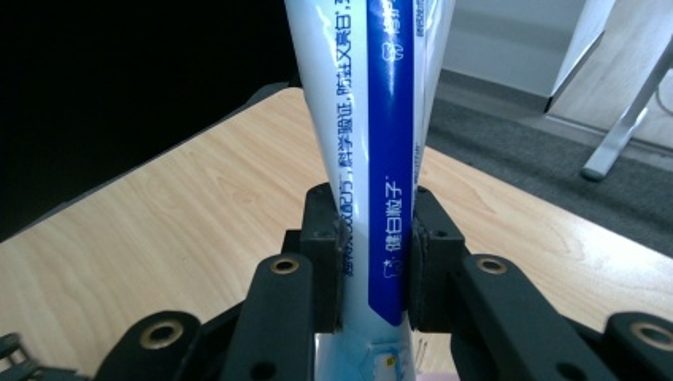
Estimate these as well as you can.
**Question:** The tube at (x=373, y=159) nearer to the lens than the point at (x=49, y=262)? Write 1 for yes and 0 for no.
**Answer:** 1

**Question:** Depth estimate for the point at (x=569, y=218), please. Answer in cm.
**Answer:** That's 33.3 cm.

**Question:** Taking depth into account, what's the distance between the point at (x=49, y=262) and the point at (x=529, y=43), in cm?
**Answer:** Approximately 157.7 cm.

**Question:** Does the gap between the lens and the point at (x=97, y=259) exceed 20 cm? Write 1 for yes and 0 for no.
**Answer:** 1

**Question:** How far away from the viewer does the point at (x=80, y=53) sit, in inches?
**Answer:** It's roughly 21.0 in from the lens.

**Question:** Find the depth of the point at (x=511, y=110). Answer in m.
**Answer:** Approximately 1.465 m.

